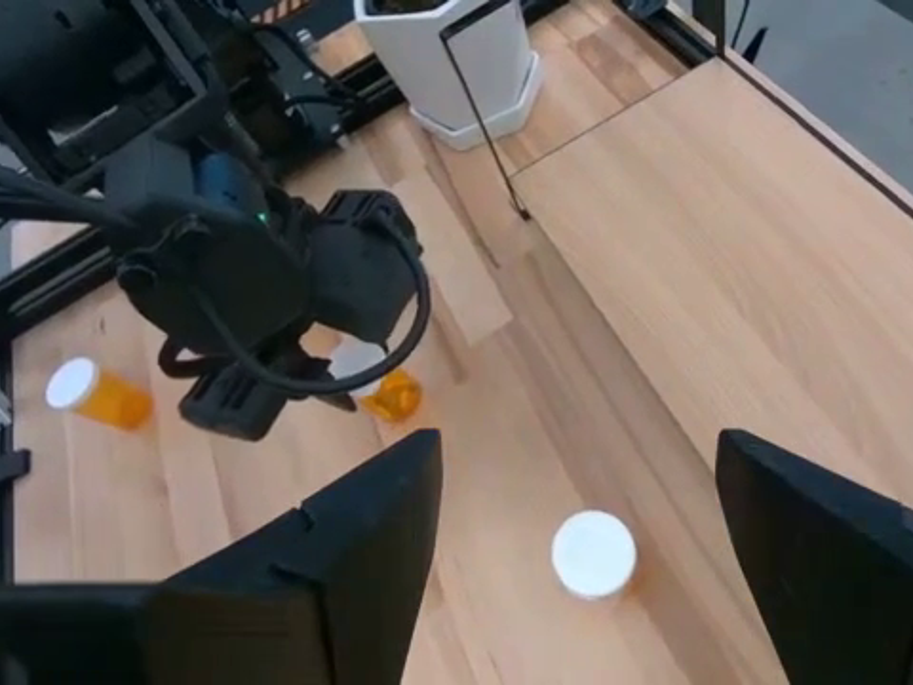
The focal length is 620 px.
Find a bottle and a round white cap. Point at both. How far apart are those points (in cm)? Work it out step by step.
Bottle: at (390, 396), depth ≈ 45.3 cm
Round white cap: at (594, 552), depth ≈ 32.7 cm
Difference across the image ≈ 15.3 cm
Depth difference = 45.3 - 32.7 = 12.6 cm
Total distance = √(difference across the image² + depth difference²) = √(15.3² + 12.6²) = 19.8 cm
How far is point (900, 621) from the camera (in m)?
0.063
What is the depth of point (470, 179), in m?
0.572
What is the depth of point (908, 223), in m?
0.386
